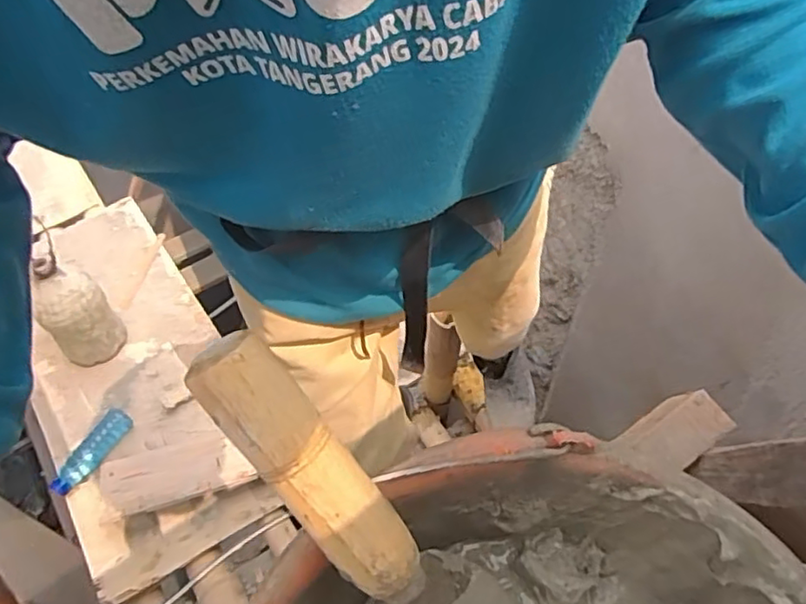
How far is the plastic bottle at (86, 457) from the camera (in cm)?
147.1
